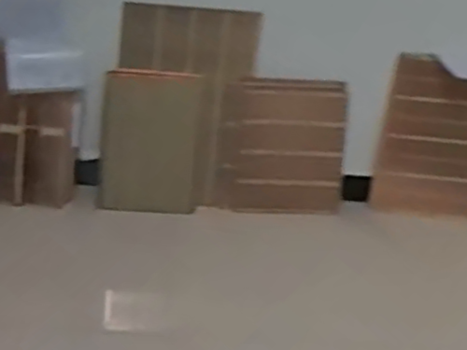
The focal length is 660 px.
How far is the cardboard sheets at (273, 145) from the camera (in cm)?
195.3
